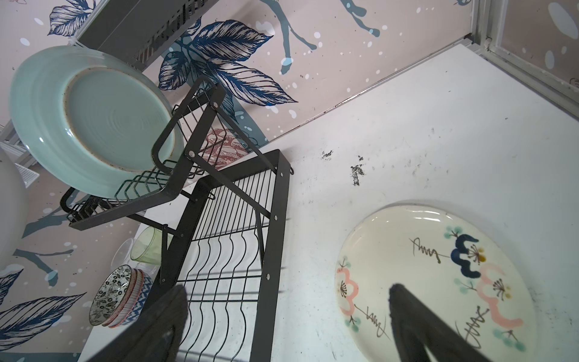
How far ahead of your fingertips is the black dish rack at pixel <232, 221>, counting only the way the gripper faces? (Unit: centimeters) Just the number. 33.0
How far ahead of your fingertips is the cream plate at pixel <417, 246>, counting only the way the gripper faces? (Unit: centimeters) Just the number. 14.3
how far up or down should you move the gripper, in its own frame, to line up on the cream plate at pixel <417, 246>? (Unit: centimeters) down: 11.4
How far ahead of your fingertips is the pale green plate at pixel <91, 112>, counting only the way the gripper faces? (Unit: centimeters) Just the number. 19.5
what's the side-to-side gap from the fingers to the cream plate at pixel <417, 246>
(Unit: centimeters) right: 17.7
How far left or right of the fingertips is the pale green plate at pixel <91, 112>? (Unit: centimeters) left: 23.7
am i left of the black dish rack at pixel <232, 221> no
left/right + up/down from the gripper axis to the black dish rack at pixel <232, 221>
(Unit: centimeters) left: 13.0; down: 21.9
